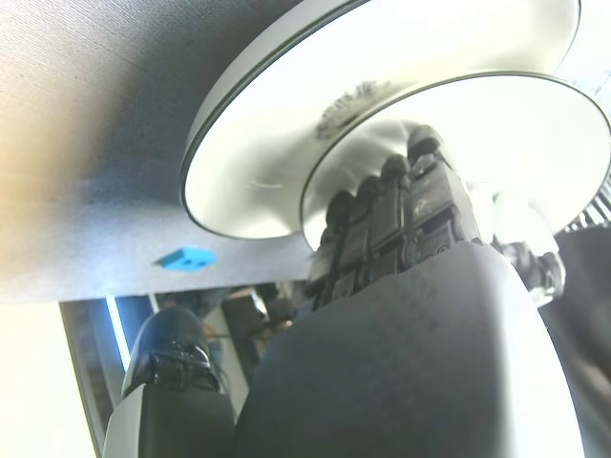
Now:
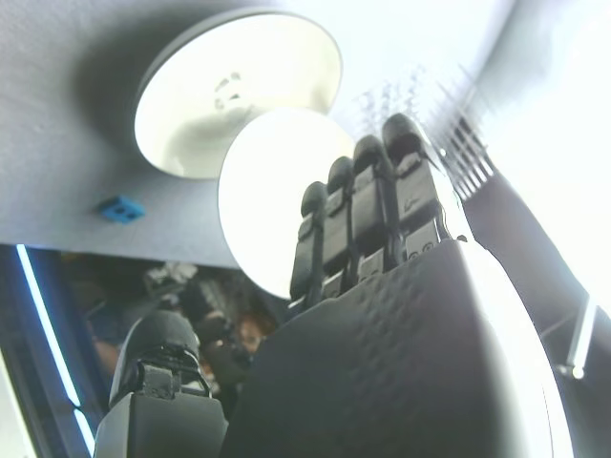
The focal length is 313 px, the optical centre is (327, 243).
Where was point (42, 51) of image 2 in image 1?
[3, 89]
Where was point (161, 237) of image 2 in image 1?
[237, 270]
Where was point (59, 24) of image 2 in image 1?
[18, 32]
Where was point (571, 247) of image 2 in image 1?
out of view
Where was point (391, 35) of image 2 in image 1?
out of view
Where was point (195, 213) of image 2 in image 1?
[276, 247]
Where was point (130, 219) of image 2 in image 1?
[200, 266]
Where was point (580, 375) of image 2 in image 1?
out of view
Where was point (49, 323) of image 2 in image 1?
[123, 340]
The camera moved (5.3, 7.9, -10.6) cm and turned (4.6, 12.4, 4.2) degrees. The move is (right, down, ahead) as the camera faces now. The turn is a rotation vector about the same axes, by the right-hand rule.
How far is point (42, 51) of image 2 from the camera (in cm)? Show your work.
Match in image 1: (3, 89)
Lens distortion: too large to triangulate
Estimated depth ≈ 16.9 cm
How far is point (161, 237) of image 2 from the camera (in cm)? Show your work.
Match in image 1: (237, 270)
Lens distortion: small
With the camera's turn undone = (237, 270) rotated by (-4.6, -12.4, -4.2) degrees = (159, 309)
Parallax in y = 309 − 237 = 72 px
Pixels from centre = 309 − 243 = 66 px
Depth = (focal length × move down − pixels from centre × move ahead) ÷ parallax = (313 × 7.9 − 66 × (-10.6)) ÷ 72 = (2472.7 − (-699.6)) ÷ 72 = 3172.3 ÷ 72 = 44.1 cm
